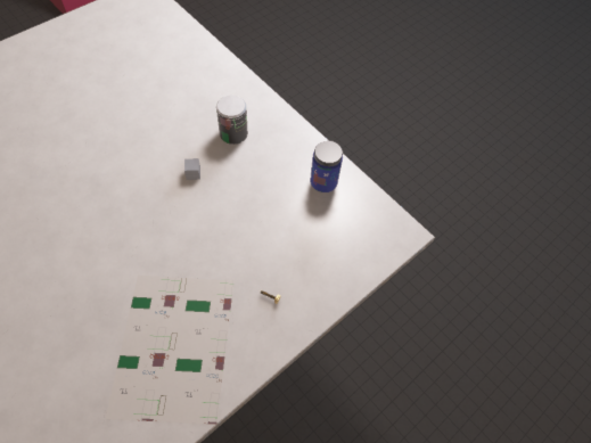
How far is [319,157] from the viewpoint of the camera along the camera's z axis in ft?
3.90

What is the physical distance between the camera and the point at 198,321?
111.3cm

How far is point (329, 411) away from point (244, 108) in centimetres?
100.4

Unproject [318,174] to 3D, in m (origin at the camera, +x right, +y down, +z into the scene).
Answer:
(0.054, -0.110, 1.228)

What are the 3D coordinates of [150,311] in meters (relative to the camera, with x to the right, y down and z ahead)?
(-0.305, 0.190, 1.120)

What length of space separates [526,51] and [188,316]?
7.494 ft

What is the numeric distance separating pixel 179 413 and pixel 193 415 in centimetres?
2.6

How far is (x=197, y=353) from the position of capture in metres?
1.08

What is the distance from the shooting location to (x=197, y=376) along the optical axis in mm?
1057

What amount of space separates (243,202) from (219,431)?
0.80 metres

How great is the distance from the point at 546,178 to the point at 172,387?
5.954ft

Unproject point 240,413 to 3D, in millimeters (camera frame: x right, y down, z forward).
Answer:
(-172, 608, 1675)

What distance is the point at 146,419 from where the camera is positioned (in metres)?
1.01

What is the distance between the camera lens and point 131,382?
1047 millimetres

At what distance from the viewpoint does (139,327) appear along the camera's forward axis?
1.10m

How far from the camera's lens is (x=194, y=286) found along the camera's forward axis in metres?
1.15

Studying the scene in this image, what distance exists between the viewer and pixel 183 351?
3.546 ft
